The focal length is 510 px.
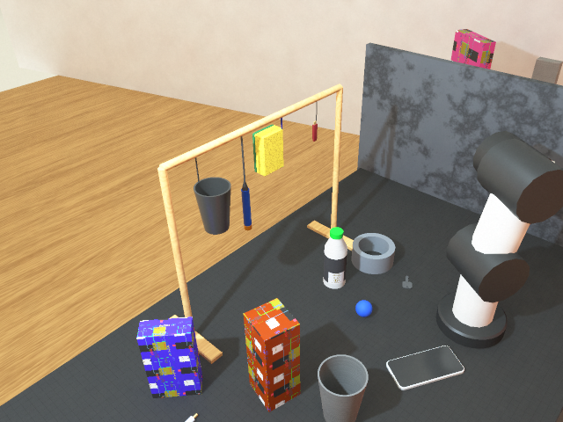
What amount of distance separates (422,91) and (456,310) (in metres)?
0.631

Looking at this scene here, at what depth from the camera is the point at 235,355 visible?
3.473ft

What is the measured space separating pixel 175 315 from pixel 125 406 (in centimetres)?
22.9

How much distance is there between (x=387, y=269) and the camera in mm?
1257

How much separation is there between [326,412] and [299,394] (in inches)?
3.36

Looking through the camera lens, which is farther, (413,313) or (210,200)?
(413,313)

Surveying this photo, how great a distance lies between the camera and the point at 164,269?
266.1 centimetres

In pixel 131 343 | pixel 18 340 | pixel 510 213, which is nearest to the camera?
pixel 510 213

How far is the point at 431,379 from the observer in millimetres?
989

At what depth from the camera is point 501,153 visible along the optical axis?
2.978 feet

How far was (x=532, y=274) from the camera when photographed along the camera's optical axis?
1.238 meters

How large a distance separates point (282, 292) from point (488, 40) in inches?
57.92

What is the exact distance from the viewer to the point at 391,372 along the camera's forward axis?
1.006 metres

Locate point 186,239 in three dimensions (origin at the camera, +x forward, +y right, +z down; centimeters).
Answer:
(286.5, -53.4, 16.0)

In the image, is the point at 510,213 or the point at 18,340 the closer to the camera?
the point at 510,213

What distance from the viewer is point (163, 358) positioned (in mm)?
916

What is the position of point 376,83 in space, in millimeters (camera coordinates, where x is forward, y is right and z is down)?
(1496, 277, -373)
